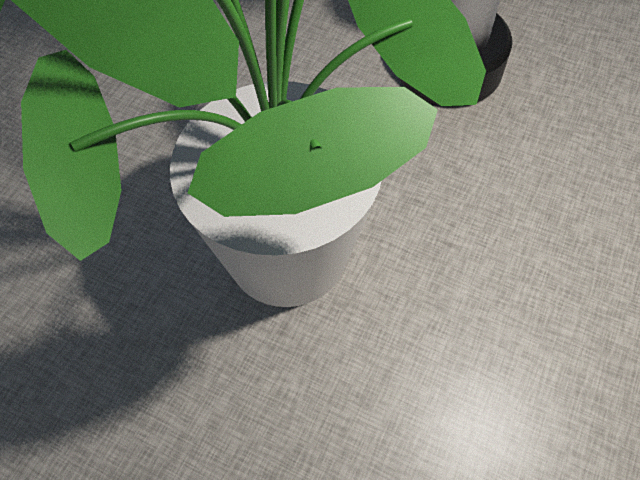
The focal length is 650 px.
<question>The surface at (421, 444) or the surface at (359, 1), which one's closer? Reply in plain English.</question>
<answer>It's the surface at (359, 1).</answer>
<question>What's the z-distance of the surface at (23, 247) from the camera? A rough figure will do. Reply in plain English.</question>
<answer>The camera is 40 cm from the surface at (23, 247).</answer>
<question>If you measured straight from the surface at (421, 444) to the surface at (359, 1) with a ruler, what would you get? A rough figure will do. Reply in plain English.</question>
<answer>Looks like 22 cm.</answer>
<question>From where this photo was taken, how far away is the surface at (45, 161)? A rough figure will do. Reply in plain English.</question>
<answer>Roughly 22 cm from the viewpoint.</answer>
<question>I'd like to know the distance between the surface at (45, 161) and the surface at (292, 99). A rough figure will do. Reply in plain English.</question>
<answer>About 15 cm.</answer>
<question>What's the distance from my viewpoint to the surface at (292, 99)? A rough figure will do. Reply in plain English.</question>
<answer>About 34 cm.</answer>
